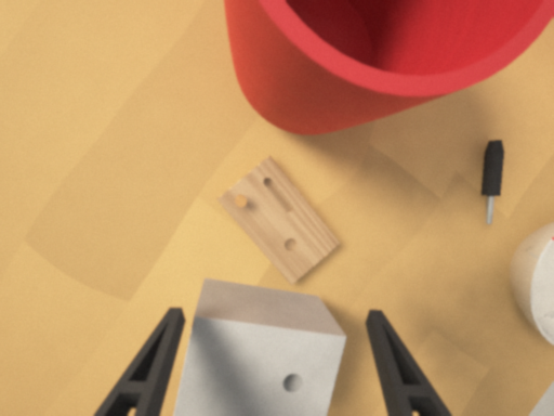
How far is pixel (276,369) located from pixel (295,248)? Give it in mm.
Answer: about 60 millimeters
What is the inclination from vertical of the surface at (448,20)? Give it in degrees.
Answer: about 1 deg
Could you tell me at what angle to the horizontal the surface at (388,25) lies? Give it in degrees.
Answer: about 86 deg
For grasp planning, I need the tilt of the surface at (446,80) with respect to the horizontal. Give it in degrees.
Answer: about 0 deg
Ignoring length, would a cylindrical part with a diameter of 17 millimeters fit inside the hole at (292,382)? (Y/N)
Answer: N
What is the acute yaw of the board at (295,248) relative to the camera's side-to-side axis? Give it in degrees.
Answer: about 51 deg
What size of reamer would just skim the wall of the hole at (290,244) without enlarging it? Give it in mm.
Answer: about 7 millimeters
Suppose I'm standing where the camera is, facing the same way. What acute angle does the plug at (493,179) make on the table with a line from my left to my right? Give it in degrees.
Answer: about 90 deg
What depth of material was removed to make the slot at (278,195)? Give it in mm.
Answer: about 4 millimeters
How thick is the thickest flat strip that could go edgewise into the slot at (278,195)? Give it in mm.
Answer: about 5 millimeters
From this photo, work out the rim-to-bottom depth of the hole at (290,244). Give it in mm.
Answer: about 3 millimeters
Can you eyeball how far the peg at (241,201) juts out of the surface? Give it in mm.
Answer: about 8 millimeters
